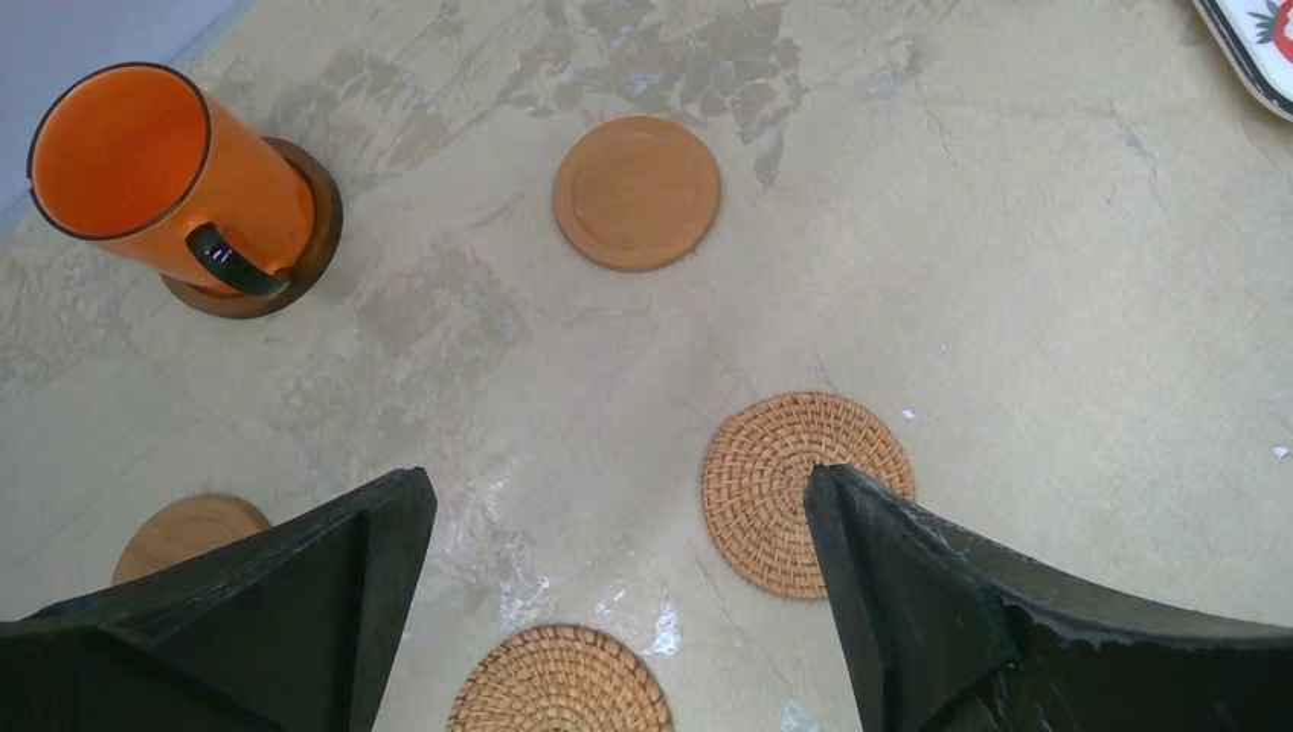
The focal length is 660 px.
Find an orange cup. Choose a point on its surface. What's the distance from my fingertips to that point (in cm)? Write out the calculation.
Where the fingertips would meet: pixel (621, 483), depth ≈ 14.8 cm
Orange cup: pixel (122, 186), depth ≈ 32.4 cm
Ahead = object depth - fingertip depth = 32.4 - 14.8 = 17.6 cm
Right of the fingertips ≈ -25.9 cm
Down from the fingertips ≈ -11.8 cm
Straight-line distance = √(ahead² + right² + down²) = √(17.6² + (-25.9)² + (-11.8)²) = 33.5 cm
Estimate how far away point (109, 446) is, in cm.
36.0
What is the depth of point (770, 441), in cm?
31.7
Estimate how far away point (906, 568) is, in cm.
9.9
